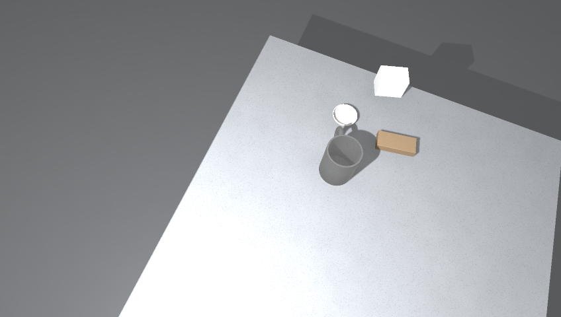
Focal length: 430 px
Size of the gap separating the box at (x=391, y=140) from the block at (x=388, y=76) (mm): 101
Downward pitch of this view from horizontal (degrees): 64
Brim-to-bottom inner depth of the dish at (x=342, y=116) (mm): 13
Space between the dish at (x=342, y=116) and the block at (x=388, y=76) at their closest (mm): 73
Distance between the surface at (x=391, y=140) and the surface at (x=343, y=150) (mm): 114
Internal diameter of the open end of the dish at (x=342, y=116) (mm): 51
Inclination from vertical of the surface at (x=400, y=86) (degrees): 0
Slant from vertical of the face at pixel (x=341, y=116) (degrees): 90
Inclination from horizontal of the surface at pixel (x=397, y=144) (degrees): 1
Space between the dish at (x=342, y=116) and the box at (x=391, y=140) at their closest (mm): 52
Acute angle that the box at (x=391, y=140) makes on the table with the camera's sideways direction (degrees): 11
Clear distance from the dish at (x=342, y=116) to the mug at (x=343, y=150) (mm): 40
